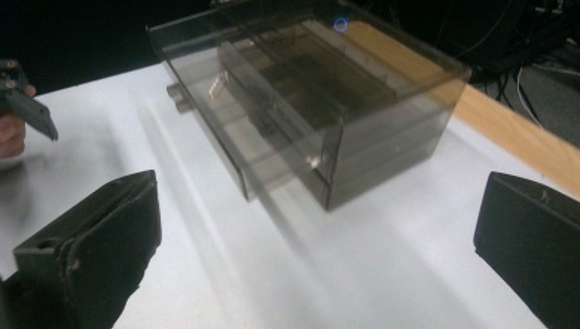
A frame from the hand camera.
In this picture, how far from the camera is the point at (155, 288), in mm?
Around 244 millimeters.

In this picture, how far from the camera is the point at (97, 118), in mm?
Around 373 millimeters.

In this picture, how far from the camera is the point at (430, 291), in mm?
Around 247 millimeters.

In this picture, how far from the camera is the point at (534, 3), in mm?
Around 1446 millimeters.

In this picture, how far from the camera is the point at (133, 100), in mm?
Around 397 millimeters.

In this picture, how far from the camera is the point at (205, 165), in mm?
Around 327 millimeters.

